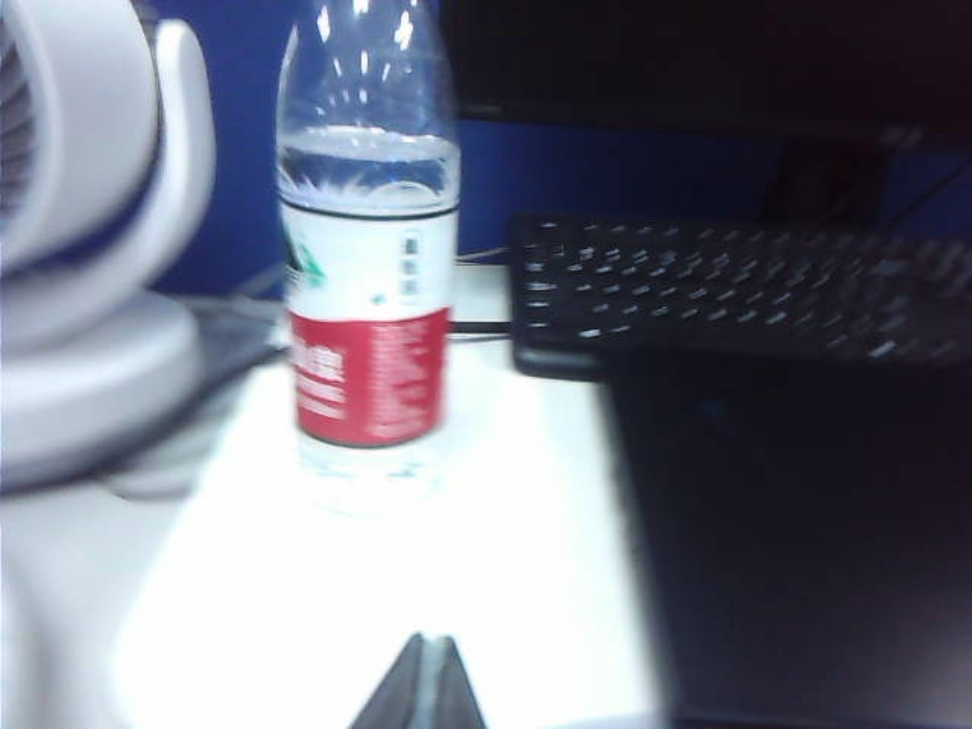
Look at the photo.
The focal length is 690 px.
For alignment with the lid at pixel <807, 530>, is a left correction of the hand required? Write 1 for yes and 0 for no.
0
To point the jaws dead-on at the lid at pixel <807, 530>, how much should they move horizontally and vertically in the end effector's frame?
13.0 centimeters to the right and 11.1 centimeters down
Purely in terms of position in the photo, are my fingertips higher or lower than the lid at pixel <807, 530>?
lower
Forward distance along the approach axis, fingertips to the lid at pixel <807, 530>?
14.6 centimeters
